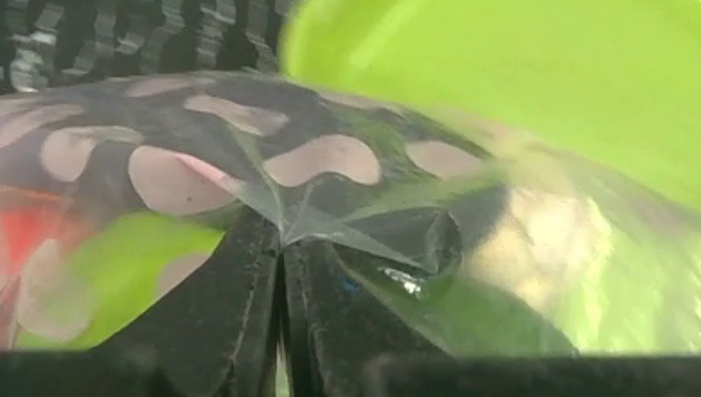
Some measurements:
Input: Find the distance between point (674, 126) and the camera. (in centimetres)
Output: approximately 48.6 cm
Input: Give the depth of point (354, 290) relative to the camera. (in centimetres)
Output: approximately 9.8 cm
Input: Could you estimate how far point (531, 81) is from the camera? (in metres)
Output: approximately 0.490 m
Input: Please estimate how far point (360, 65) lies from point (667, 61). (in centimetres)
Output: approximately 19.1 cm
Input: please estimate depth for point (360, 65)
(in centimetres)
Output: approximately 48.8 cm
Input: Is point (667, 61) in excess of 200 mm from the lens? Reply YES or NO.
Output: YES
